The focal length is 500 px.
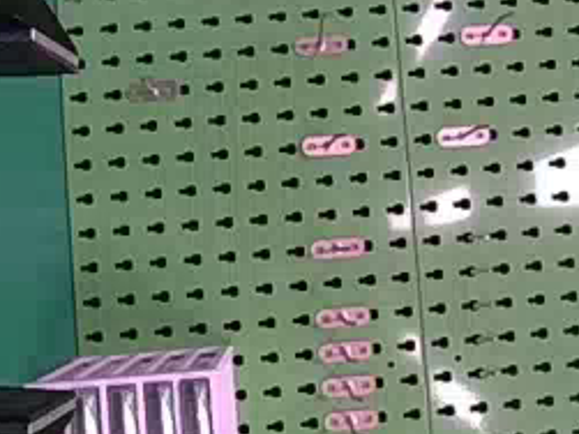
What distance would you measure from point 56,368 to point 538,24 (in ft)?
2.77

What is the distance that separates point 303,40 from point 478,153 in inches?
12.16

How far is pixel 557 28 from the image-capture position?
29.26 inches

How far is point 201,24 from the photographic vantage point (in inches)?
29.37

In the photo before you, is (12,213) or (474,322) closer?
(12,213)

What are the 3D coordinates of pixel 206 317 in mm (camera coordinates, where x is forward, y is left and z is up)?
(719, 119, -145)

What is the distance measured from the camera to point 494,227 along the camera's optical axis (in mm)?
725

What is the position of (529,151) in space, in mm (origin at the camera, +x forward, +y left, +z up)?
(732, -358, 98)

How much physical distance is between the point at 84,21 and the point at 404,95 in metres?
0.48

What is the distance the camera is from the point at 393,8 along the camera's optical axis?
745mm

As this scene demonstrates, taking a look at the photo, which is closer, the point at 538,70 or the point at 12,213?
the point at 12,213

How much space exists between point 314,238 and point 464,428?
353 mm

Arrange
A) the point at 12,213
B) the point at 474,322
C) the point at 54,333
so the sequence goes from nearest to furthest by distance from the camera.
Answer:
the point at 12,213, the point at 54,333, the point at 474,322

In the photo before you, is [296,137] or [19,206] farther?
[296,137]

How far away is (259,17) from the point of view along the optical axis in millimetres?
745

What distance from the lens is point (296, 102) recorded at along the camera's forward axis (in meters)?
0.74

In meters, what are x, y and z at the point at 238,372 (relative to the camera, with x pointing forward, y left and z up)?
(0.715, 0.073, -0.225)

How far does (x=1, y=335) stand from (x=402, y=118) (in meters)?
0.58

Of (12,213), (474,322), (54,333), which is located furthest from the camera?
(474,322)

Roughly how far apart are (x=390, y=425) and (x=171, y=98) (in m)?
0.57

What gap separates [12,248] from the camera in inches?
22.68

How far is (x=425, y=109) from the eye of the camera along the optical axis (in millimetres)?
755

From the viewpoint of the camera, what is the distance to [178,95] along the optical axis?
0.74 m
